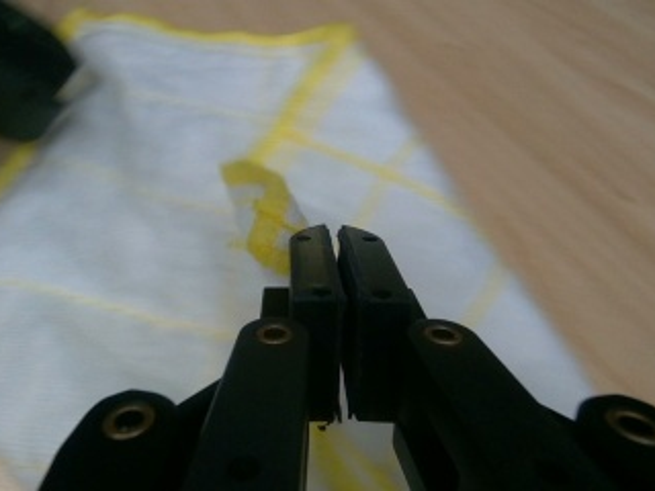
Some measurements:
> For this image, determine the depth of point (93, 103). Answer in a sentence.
From the viewpoint of this photo, point (93, 103) is 17.1cm away.
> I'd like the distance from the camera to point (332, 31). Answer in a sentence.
Looking through the camera, point (332, 31) is about 21.8cm away.
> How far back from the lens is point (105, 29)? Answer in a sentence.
As far as I can tell, point (105, 29) is 19.2cm from the camera.
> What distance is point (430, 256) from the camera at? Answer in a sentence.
The distance between the camera and point (430, 256) comes out to 16.6cm.
